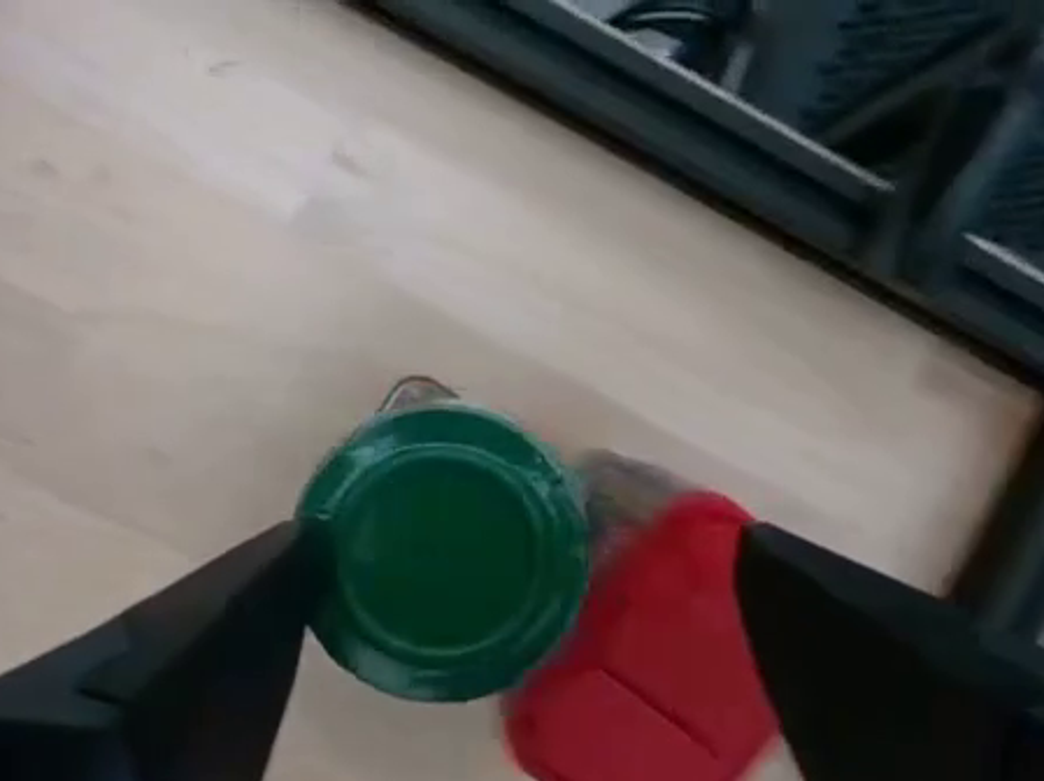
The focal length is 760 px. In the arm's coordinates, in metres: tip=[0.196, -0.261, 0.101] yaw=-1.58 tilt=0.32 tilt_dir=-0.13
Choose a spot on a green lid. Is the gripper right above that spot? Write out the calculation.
Green lid: at (440, 503)
Spot straight below the gripper: (523, 550)
Offset right in the picture ≈ -0.012 m
Offset up in the picture ≈ 0.008 m
Picture right, in the arm's axes = (cos(yaw), sin(yaw)) = (cos(-1.58), sin(-1.58)) = (-0.009, -1.000)
Picture up, in the arm's axes = (-sin(yaw), cos(yaw)) = (1.000, -0.009)
Move = offset right * picture right + offset up * picture up = -0.012 * (-0.009, -1.000) + 0.008 * (1.000, -0.009) = (0.008, 0.012) m
Goal = tip + move = (0.196, -0.261) + (0.008, 0.012) = (0.204, -0.249) m
Distance to move = sqrt(0.008^2 + 0.012^2) = 0.014 m
Lined up (within 0.02 m)? 0.014 < 0.02, so yes
